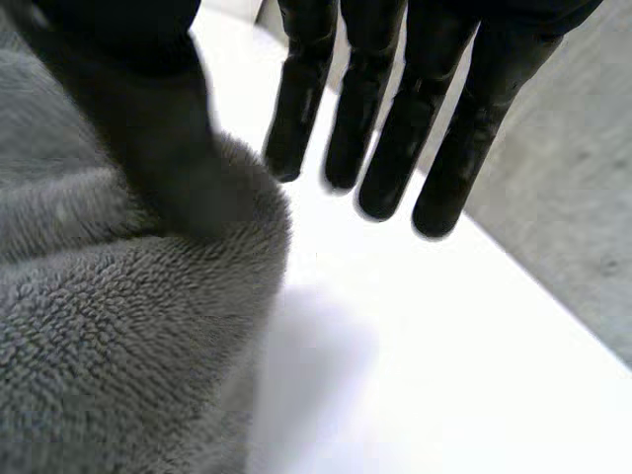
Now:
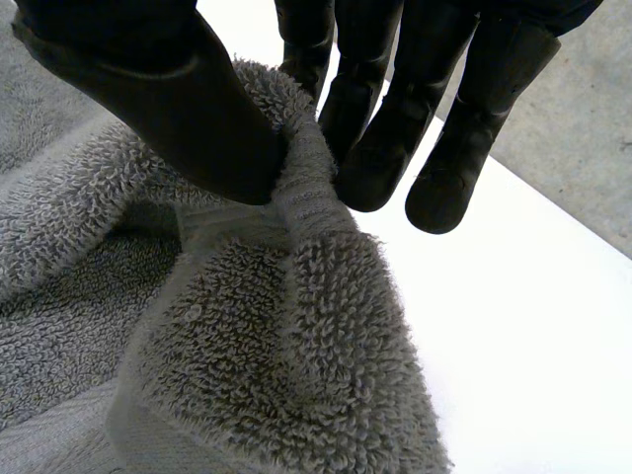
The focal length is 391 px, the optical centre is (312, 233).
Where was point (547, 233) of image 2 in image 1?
out of view
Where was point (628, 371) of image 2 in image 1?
out of view
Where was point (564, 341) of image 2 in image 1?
out of view
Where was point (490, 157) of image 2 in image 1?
[617, 359]
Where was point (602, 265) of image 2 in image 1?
out of view
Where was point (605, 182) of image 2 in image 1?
out of view
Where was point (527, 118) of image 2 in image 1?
out of view
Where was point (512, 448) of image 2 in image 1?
out of view
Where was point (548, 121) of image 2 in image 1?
out of view
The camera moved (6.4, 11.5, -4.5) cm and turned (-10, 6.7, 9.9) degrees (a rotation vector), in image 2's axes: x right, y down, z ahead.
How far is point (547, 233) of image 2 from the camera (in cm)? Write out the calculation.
Same point in image 1: out of view, so can't triangulate
Estimated depth ≈ 47.0 cm
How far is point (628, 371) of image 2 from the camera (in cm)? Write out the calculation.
Same point in image 1: out of view, so can't triangulate
Estimated depth ≈ 33.0 cm
